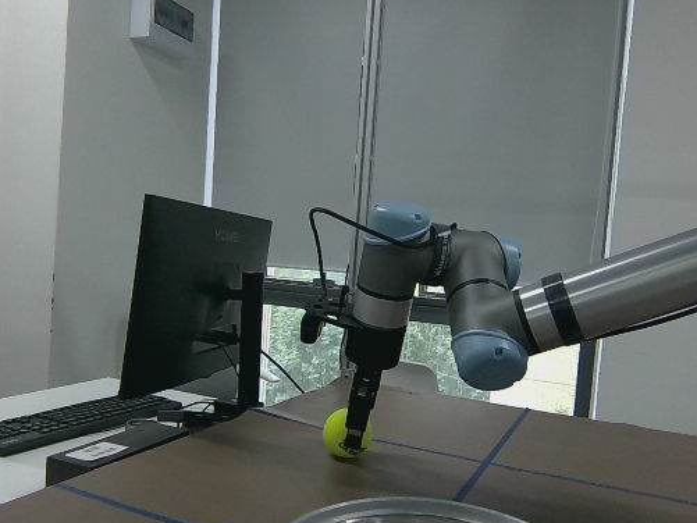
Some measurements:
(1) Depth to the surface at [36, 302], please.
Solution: 85.0 inches
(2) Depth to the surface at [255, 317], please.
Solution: 46.6 inches
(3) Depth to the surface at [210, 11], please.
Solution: 111.5 inches
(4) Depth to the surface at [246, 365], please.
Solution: 46.6 inches
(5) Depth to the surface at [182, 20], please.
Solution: 101.9 inches
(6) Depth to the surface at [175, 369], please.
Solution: 42.6 inches
